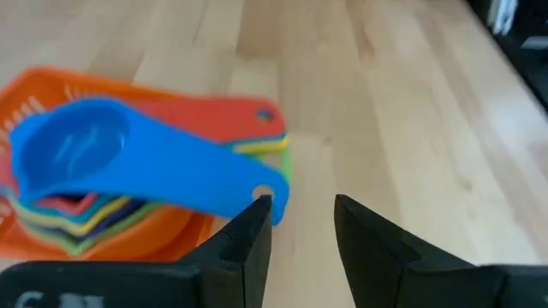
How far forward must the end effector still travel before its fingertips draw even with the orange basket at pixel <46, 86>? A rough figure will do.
4 inches.
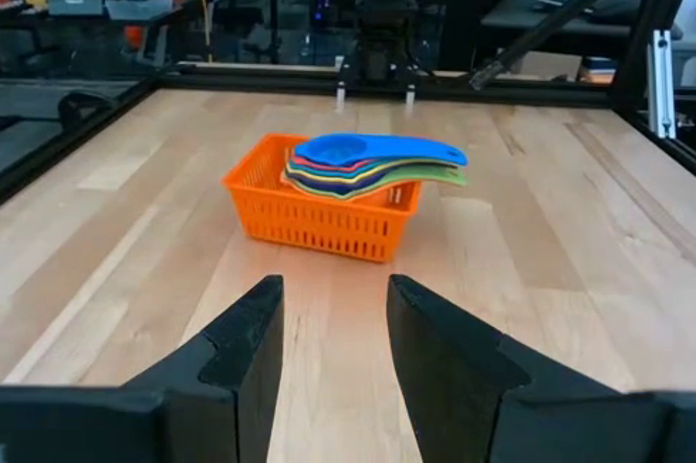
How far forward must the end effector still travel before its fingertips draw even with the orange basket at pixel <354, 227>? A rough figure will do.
9 inches.
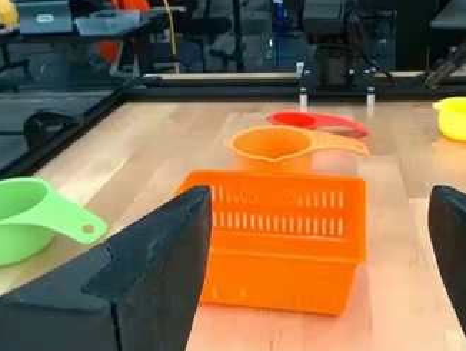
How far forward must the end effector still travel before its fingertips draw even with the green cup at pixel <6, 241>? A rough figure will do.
9 inches.
